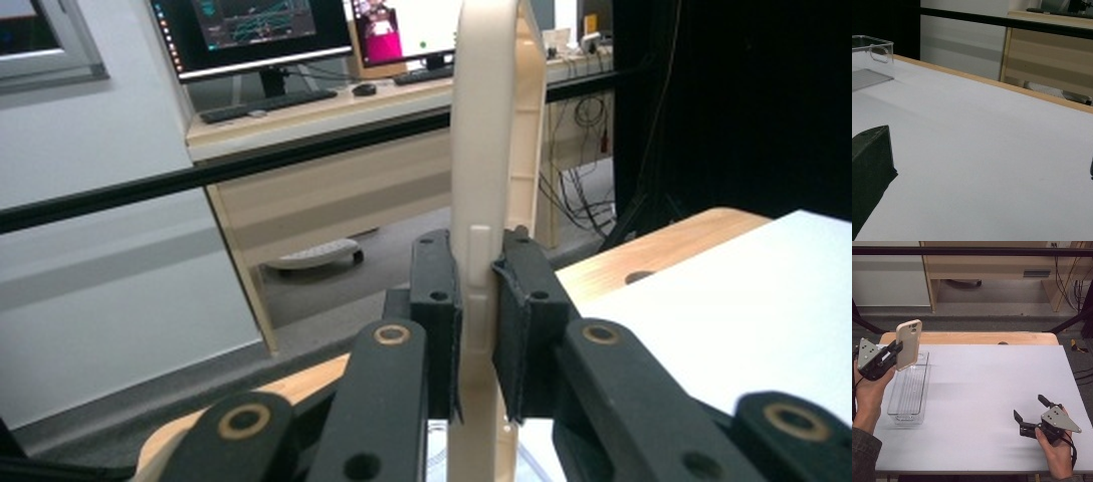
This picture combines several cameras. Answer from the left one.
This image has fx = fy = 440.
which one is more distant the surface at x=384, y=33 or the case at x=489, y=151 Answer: I'd go with the surface at x=384, y=33.
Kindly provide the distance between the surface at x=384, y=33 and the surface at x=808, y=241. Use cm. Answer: ~148.7 centimeters
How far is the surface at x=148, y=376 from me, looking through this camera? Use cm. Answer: Approximately 132.1 centimeters.
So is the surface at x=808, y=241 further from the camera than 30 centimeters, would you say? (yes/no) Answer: yes
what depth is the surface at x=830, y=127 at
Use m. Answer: Somewhere near 1.156 meters.
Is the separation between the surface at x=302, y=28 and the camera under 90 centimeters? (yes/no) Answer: no
